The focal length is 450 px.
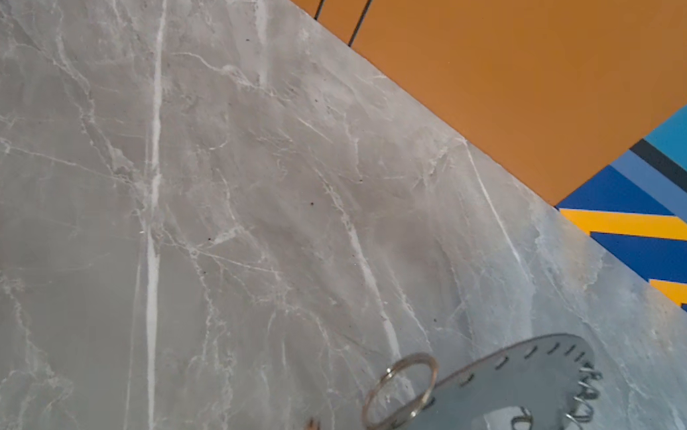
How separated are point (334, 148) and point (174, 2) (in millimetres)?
156

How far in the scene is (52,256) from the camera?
203 mm

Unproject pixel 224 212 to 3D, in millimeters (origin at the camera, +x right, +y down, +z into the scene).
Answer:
(-69, -1, 251)

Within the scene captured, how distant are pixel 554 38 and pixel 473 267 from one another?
0.480 feet

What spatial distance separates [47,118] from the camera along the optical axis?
0.237 meters

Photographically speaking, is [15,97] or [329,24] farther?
[329,24]

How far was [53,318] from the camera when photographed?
0.627 feet

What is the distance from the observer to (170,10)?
0.315 metres

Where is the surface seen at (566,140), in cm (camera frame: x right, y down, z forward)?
(15.7, -4.9, 33.4)

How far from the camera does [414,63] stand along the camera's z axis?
1.164 feet

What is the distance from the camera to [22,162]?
22.0 cm

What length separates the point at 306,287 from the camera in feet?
0.815

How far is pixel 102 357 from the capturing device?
0.628 feet

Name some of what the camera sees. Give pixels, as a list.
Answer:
- keyring [499, 389]

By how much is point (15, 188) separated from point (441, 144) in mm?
280

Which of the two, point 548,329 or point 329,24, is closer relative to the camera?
point 548,329

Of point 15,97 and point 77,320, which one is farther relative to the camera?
point 15,97

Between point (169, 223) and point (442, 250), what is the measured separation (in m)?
0.172
